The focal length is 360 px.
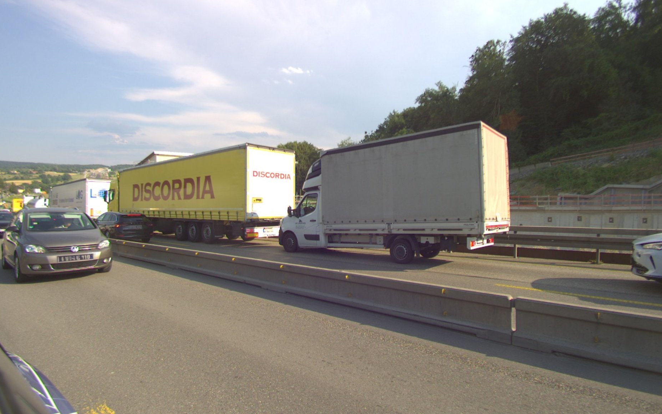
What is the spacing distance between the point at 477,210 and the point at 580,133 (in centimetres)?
6885

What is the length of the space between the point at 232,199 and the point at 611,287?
11883mm

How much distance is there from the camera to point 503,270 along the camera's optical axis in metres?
8.90

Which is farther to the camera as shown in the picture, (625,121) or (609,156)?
(625,121)

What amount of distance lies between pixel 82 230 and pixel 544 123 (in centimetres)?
7857

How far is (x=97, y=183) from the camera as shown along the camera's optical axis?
27589 millimetres

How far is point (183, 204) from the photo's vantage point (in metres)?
16.6

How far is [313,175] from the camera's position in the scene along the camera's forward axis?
11.6m

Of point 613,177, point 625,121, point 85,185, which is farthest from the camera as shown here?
point 625,121

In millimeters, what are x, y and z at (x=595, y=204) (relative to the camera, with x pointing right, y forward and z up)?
(28710, 39378, 240)

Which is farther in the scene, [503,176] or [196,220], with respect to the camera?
[196,220]

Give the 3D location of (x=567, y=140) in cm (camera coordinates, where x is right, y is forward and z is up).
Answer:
(4163, 6374, 1137)

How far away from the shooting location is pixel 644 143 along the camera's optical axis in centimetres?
5269

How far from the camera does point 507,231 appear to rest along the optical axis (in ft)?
32.2

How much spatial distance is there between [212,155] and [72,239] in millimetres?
7497

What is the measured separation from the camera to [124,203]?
850 inches

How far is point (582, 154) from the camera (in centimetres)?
5806

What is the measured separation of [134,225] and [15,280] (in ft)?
25.0

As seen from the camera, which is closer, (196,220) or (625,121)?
(196,220)

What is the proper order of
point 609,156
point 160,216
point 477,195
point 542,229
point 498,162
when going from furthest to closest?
point 609,156, point 160,216, point 542,229, point 498,162, point 477,195

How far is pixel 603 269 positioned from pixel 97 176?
31454 millimetres

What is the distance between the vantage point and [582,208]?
35924 mm

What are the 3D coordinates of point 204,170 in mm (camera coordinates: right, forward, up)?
(-5567, 15475, 1549)
